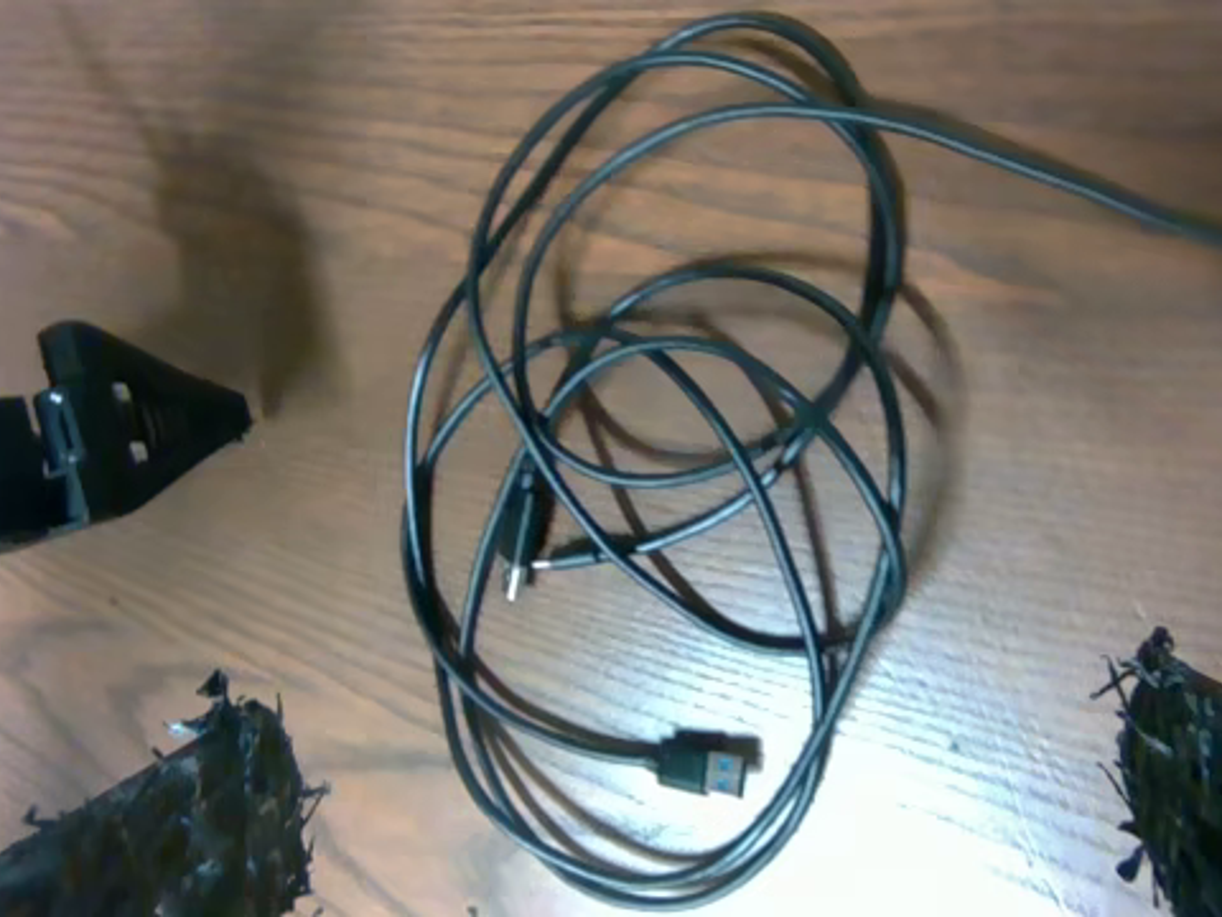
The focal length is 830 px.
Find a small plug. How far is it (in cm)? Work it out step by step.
Pixel: (701, 762)
Edges: (657, 759), (746, 766)
Span in pixels = sqrt((746 - 657)^2 + (766 - 759)^2) = 89 px
Physical span: about 2.9 cm
Distance = focal length * physical span / span in pixels = 830 * 2.9 / 89 = 27.0 cm
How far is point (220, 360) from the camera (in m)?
0.36
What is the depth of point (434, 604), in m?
0.31
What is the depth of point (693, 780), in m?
0.26
